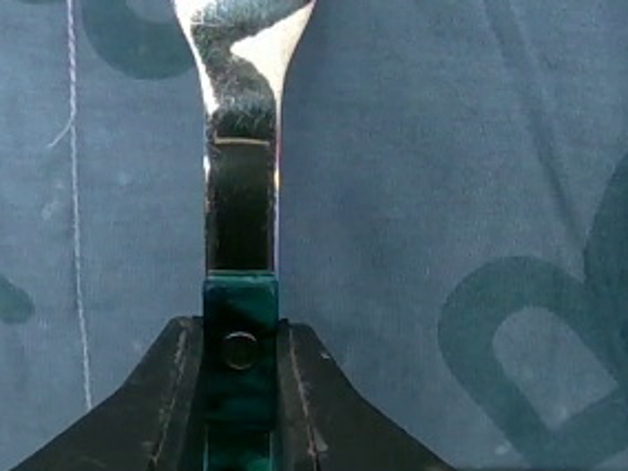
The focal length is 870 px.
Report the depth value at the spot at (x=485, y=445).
17.7 cm

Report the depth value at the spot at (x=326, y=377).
11.4 cm

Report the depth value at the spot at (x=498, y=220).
16.4 cm

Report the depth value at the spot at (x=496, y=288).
16.7 cm

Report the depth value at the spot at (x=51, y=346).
17.5 cm

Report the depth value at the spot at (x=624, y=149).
15.8 cm

